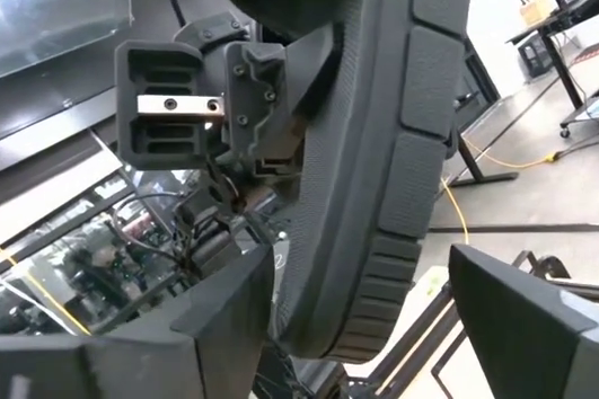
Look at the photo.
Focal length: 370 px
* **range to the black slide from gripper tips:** 4.0 cm.
